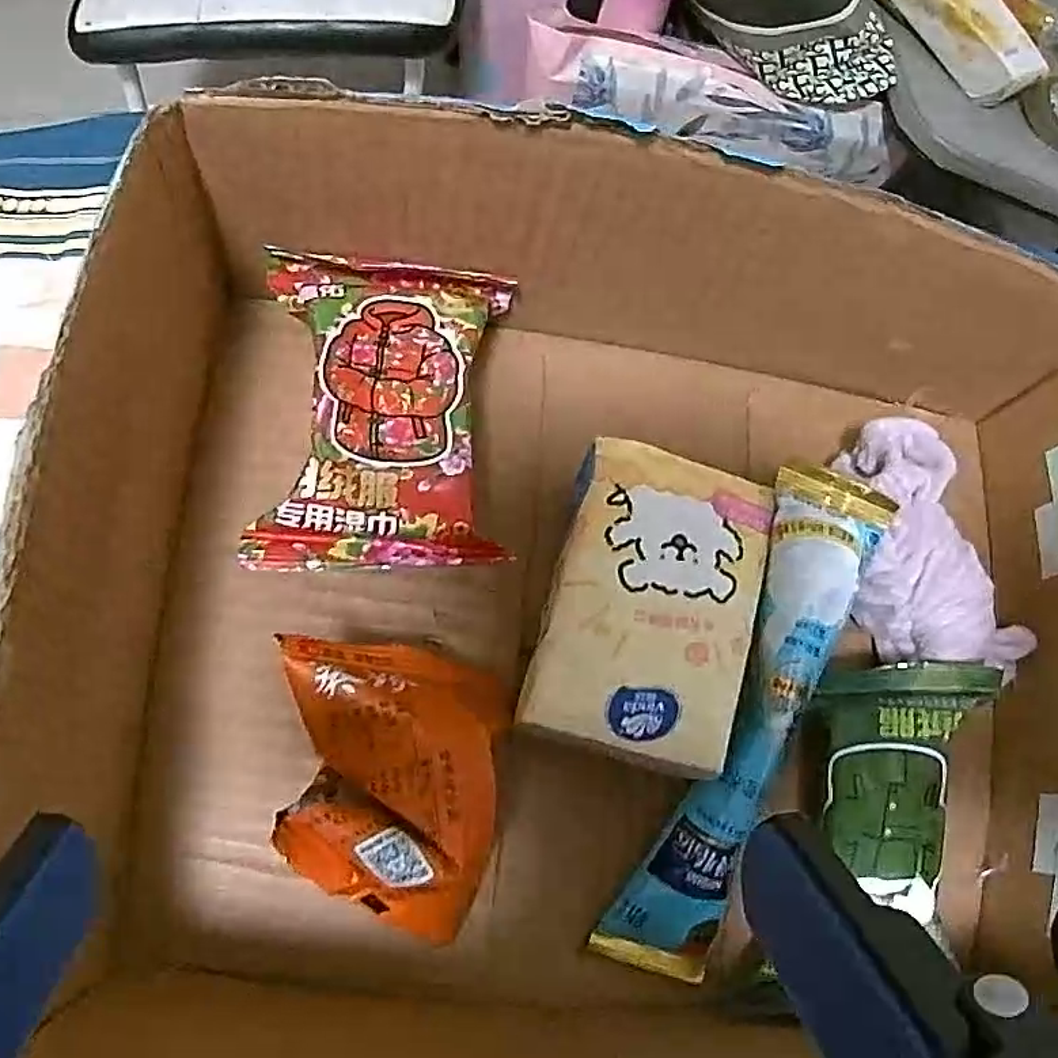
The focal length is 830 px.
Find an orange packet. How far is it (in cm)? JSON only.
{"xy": [397, 800], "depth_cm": 20.8}
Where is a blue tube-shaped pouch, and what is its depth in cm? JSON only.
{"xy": [777, 691], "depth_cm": 23.1}
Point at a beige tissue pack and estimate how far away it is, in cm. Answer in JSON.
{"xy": [648, 610], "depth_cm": 23.4}
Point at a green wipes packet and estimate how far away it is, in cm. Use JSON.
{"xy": [892, 787], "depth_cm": 21.4}
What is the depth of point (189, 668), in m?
0.26
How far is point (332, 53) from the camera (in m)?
0.75
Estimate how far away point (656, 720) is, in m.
0.23
